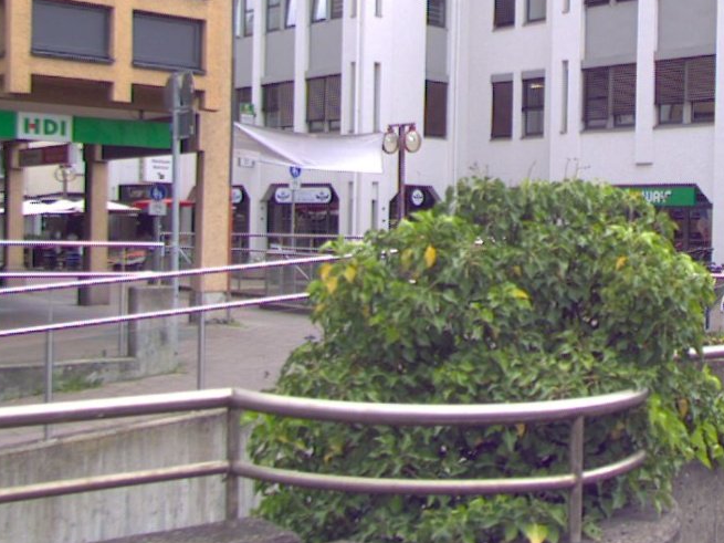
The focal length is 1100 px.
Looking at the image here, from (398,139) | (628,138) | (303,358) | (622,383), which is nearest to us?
(303,358)

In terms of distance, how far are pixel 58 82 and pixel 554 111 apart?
18.2m

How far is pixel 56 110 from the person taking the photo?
1729 cm

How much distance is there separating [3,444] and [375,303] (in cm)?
727

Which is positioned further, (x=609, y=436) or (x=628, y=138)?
(x=628, y=138)

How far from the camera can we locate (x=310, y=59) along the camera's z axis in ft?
113

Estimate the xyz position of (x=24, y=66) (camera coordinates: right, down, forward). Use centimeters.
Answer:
(-408, -244, 1416)

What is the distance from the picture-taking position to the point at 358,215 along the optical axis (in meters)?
32.4

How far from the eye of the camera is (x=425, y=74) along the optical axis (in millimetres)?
33639

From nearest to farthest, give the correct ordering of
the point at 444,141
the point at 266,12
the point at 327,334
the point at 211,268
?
the point at 327,334 < the point at 211,268 < the point at 444,141 < the point at 266,12

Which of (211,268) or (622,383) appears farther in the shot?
(622,383)

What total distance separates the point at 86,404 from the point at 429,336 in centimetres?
834

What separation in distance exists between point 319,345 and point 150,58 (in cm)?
1230

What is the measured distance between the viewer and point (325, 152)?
2616 centimetres

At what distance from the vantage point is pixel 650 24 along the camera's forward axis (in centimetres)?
2798

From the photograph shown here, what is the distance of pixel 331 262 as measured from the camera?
319 cm

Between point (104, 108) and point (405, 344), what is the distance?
46.7 ft

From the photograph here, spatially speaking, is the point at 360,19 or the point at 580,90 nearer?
the point at 580,90

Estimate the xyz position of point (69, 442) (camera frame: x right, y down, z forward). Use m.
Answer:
(-2.30, 1.32, 9.25)

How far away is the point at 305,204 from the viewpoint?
38069mm

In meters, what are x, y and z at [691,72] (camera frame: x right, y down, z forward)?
(8.43, -4.89, 27.06)

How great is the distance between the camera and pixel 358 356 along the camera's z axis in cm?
335

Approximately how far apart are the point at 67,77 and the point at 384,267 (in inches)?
475
